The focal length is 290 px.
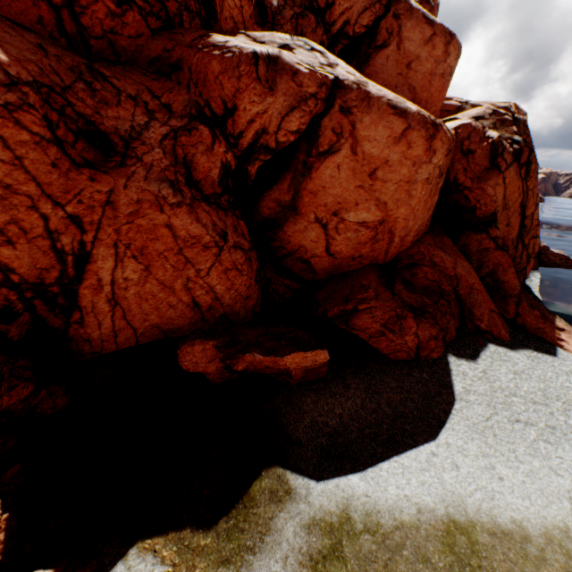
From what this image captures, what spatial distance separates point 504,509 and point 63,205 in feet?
60.4

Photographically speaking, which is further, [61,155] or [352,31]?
[352,31]

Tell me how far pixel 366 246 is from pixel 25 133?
52.5 feet

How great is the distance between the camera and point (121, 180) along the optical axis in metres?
11.5

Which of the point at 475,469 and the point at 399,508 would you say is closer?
the point at 399,508

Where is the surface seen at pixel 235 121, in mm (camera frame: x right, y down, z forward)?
(-2403, -7847, 13609)

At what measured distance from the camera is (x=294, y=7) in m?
20.9

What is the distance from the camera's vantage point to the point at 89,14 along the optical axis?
43.8 feet

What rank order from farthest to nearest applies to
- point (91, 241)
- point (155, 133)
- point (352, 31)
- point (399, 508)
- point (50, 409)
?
point (352, 31), point (155, 133), point (91, 241), point (50, 409), point (399, 508)

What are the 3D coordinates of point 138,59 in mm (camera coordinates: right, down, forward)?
(-7447, -11406, 14398)

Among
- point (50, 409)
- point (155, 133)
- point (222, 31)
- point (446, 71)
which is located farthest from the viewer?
point (446, 71)

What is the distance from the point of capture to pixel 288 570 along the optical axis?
7762 mm

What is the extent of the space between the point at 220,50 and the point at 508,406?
21.2 m

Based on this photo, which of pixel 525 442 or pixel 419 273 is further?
pixel 419 273

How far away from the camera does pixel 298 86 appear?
13875mm

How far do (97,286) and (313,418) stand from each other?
10.2 metres

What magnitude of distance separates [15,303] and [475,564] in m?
16.6

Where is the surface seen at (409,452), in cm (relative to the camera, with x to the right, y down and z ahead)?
(469, 632, 1084)

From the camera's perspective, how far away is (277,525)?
333 inches

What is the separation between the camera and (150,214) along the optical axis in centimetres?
1191

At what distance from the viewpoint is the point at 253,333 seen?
1235cm

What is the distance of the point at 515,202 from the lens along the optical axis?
77.3 ft

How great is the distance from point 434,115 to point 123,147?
28.7m
